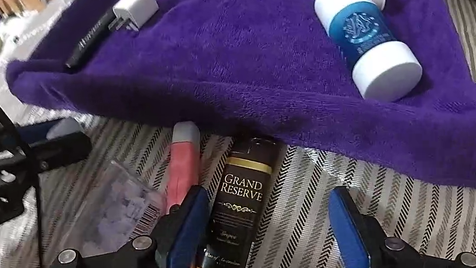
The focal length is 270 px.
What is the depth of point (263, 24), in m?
0.18
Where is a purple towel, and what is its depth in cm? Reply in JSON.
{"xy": [254, 54], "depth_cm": 16.8}
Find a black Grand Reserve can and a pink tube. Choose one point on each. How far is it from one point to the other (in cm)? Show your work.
Black Grand Reserve can: pixel (239, 210), depth ≈ 11.5 cm
Pink tube: pixel (183, 170), depth ≈ 12.3 cm
Gap across the image ≈ 3.3 cm
Depth gap = 12.3 − 11.5 = 0.8 cm
Straight-line distance = √(gap across the image² + depth gap²) = √(3.3² + 0.8²) = 3.4 cm
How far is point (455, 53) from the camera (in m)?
0.12
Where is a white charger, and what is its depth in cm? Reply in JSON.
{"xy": [135, 8], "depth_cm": 18.6}
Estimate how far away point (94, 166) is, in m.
0.14
